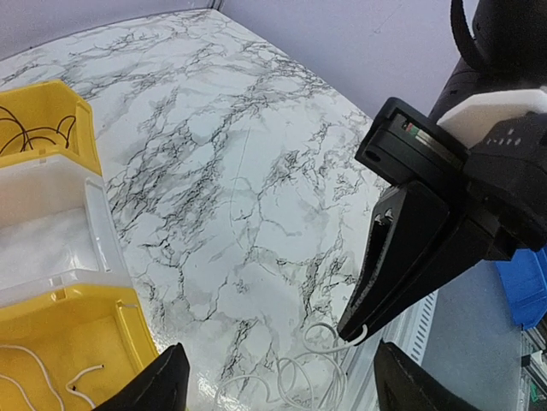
Q1. If a hand at the photo's centre retreats from the white translucent bin near (x=60, y=243), does it go left or right?
A1. right

Q2. Hooking the white translucent bin near (x=60, y=243) and towing it rightward across the picture would take it which way, away from the centre or toward the centre?
A2. toward the centre

Q3. Which way does the yellow plastic bin near (x=46, y=120) travel if it's shoved inward, toward the photo's middle, right or left?
A3. right

